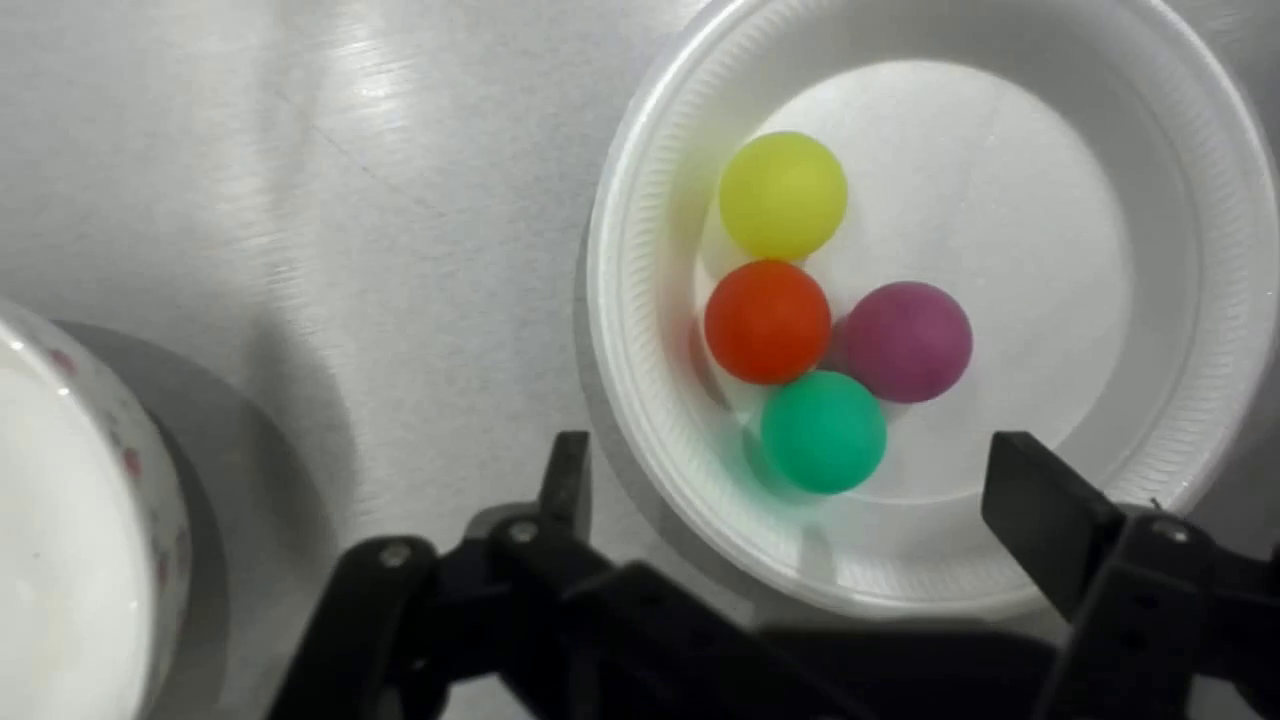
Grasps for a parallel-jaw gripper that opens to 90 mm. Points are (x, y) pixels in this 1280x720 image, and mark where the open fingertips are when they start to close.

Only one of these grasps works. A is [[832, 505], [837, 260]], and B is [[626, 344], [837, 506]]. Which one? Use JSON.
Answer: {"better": "A", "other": "slips"}

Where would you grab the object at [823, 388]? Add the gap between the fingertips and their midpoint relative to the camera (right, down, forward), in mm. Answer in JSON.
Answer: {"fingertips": [[739, 458], [924, 269]], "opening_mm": 87, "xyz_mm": [62, 1, 243]}

